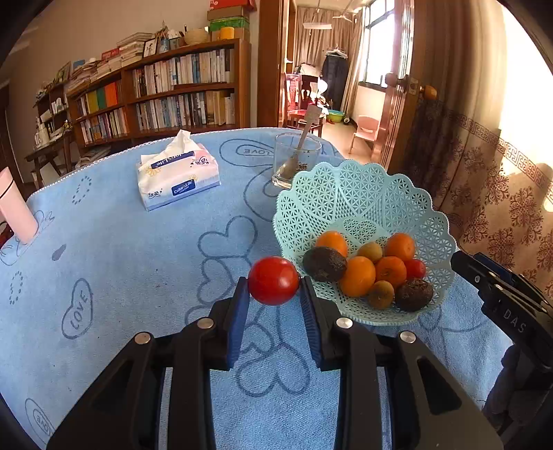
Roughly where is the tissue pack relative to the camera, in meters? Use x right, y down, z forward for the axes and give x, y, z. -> [-0.130, -0.086, 0.285]
